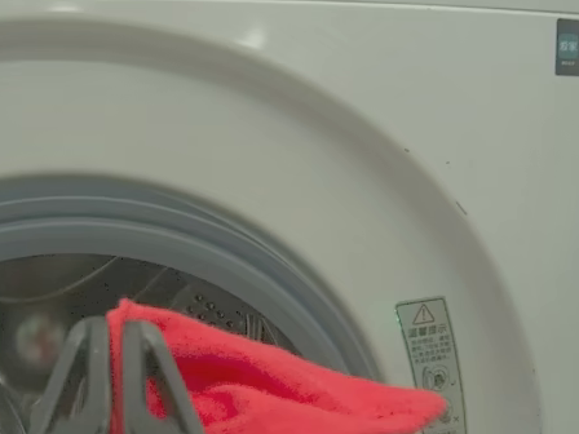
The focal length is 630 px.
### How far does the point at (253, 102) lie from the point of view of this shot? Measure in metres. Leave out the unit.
0.273

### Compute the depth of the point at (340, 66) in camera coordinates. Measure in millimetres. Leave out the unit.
272

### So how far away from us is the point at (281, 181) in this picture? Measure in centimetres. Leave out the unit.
28.3

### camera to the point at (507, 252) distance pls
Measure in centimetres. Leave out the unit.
31.5

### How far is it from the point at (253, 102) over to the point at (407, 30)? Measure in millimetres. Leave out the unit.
66

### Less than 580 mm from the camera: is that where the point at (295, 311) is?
yes

